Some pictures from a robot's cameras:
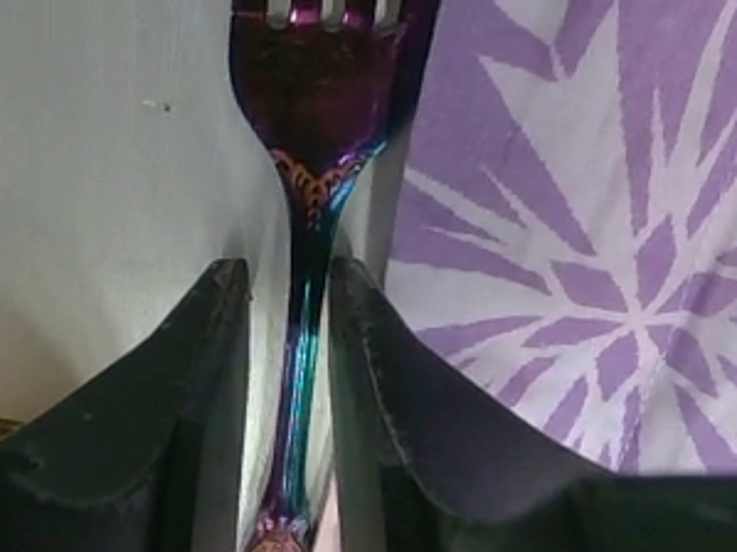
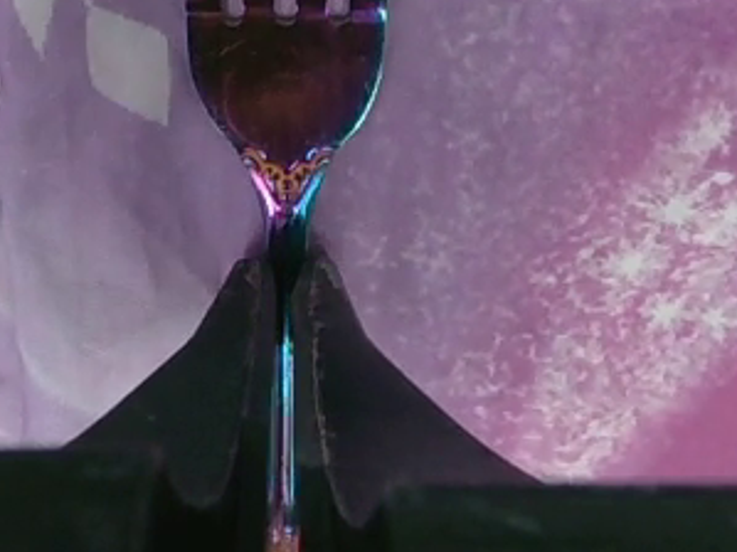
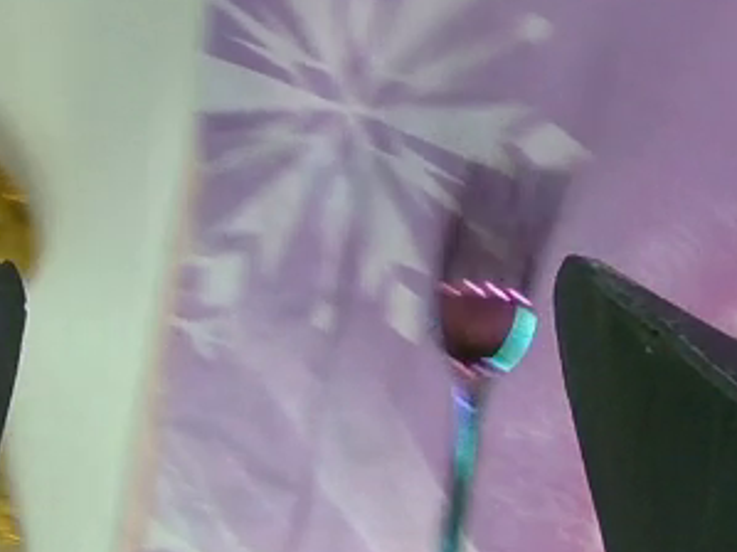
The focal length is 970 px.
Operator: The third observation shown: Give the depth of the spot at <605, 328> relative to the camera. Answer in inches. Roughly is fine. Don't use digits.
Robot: Five inches
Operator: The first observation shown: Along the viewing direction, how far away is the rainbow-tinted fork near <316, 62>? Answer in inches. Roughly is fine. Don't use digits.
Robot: Five inches
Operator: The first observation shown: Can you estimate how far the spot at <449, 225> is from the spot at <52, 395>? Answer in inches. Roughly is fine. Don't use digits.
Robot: Three inches
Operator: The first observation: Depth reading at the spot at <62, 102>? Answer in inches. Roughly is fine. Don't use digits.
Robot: Five inches
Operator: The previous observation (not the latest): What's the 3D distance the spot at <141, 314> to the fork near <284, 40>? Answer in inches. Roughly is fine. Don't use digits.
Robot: Two inches
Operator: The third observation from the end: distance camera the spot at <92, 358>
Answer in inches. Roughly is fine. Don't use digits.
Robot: Six inches
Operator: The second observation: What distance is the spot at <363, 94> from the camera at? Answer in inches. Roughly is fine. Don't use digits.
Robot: Five inches
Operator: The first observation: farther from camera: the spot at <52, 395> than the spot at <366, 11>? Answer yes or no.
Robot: Yes
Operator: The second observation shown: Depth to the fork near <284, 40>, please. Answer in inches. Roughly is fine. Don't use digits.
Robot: Five inches
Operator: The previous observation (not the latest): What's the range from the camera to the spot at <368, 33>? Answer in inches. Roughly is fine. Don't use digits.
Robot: Five inches
